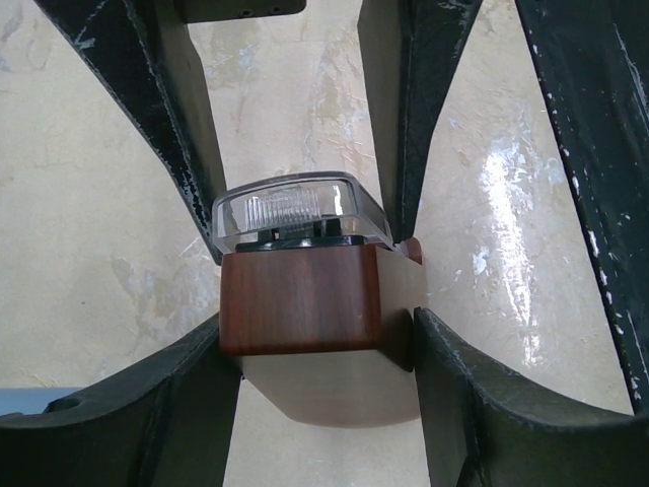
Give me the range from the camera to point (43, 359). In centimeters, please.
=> 32.2
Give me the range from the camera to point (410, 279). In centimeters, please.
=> 14.7
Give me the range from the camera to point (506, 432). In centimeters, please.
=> 5.9
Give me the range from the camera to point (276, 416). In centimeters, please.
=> 28.6
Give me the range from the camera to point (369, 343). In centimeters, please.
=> 9.7
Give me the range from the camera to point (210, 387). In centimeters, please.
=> 10.7
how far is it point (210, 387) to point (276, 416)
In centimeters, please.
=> 19.6
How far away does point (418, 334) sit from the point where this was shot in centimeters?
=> 12.8
